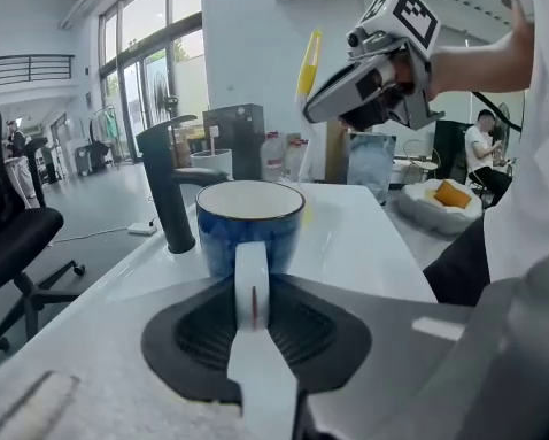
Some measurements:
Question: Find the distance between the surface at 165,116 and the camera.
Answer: The camera is separated from the surface at 165,116 by 249.9 cm.

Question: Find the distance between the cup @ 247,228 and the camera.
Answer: The camera is separated from the cup @ 247,228 by 9.8 cm.

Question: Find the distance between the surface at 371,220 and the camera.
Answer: The camera is separated from the surface at 371,220 by 30.6 cm.

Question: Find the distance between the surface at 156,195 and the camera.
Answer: The camera is separated from the surface at 156,195 by 18.6 cm.

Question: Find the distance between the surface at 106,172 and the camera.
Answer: The camera is separated from the surface at 106,172 by 261.2 cm.

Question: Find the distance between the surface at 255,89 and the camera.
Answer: The camera is separated from the surface at 255,89 by 191.5 cm.

